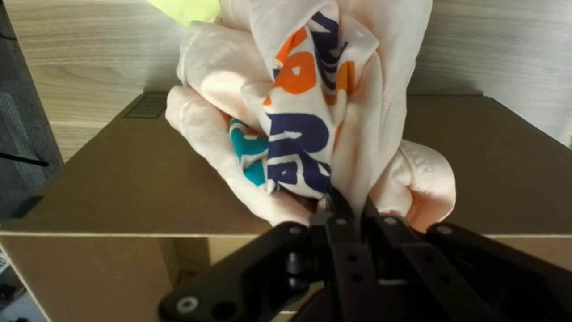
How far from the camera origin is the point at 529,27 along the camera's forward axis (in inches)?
15.32

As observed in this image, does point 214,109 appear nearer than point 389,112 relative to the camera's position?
No

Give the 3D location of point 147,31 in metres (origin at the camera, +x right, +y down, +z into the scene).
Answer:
(-0.168, -0.158, 0.395)

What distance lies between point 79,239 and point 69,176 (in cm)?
6.8

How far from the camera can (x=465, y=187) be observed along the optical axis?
25.5 centimetres

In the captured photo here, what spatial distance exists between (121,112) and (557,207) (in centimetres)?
41.2

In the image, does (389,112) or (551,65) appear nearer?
(389,112)

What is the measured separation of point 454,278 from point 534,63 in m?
0.445

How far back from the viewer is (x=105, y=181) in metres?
0.255

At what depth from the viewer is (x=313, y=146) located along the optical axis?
0.513ft

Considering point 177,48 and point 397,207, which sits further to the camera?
point 177,48

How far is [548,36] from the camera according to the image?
394 mm

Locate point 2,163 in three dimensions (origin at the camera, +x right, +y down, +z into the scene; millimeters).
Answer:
(-1166, 0, 1341)

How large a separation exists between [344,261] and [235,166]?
103mm

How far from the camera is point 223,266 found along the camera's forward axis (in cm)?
10.0

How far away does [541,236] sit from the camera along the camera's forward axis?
0.695ft

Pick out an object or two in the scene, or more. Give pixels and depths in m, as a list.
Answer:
- shirt (223,63): 0.209 m

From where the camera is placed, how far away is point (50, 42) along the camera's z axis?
0.400 meters
